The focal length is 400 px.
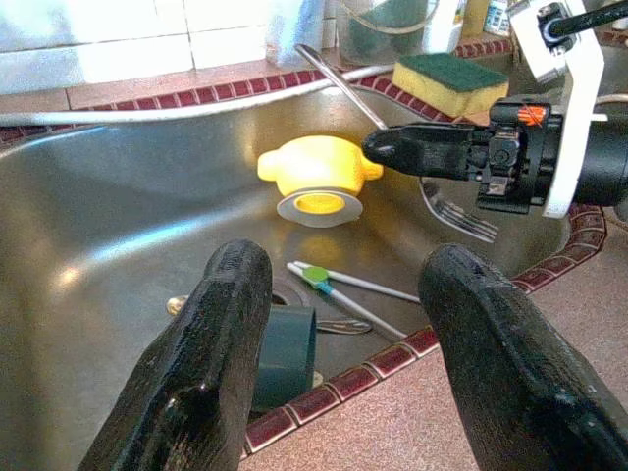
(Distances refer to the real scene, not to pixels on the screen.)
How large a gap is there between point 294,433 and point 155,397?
101mm

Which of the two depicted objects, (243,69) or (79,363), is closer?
(79,363)

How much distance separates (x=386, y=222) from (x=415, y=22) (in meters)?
0.218

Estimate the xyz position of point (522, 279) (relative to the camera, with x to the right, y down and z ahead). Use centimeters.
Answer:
(10.8, 2.4, 20.9)

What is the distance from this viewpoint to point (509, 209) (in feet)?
0.717

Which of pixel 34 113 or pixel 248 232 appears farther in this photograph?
pixel 248 232

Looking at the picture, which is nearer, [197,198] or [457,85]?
[457,85]

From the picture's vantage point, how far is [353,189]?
43.4 cm

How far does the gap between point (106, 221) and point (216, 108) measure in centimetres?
15.6

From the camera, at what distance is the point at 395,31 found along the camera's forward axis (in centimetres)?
41.3

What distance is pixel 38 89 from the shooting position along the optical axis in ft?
1.254

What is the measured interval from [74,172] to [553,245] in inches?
15.45

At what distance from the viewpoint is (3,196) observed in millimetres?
311

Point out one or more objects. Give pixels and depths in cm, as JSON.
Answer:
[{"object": "tines", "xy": [461, 221], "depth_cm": 29.5}, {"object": "cup", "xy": [286, 354], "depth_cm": 26.9}]

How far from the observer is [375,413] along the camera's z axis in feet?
0.494

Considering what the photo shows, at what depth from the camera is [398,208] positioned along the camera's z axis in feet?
1.487

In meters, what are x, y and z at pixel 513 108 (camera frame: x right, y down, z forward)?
(0.102, -0.065, 0.205)

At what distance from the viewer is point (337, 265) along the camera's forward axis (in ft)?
1.433
